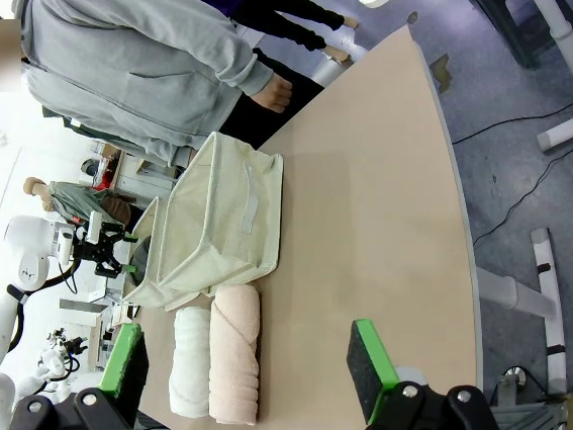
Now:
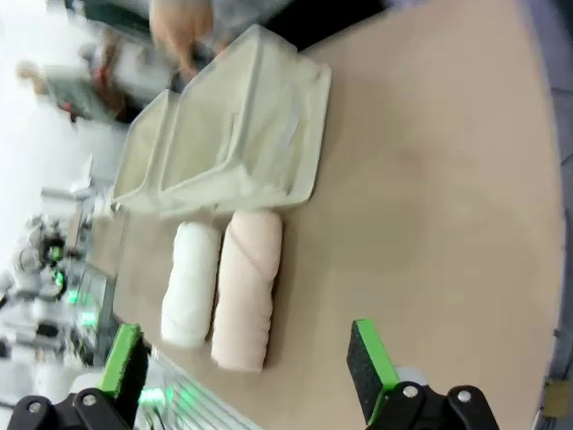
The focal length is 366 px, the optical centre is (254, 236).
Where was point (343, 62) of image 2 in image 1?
[292, 147]
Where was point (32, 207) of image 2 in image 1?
[53, 319]
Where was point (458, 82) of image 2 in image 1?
[375, 140]
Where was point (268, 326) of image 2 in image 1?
[256, 383]
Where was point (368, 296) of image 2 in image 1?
[328, 337]
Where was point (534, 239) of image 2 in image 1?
[448, 250]
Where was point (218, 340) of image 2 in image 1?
[213, 400]
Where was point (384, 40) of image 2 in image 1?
[320, 121]
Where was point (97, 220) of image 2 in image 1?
[116, 326]
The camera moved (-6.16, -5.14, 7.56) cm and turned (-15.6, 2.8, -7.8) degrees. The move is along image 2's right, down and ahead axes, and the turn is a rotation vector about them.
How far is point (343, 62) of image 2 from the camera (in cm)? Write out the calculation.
Match in image 1: (292, 147)
Lens distortion: too large to triangulate
Depth ≈ 48.6 cm
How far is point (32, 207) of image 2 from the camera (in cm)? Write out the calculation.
Match in image 1: (53, 319)
Lens distortion: too large to triangulate
Depth ≈ 427.5 cm
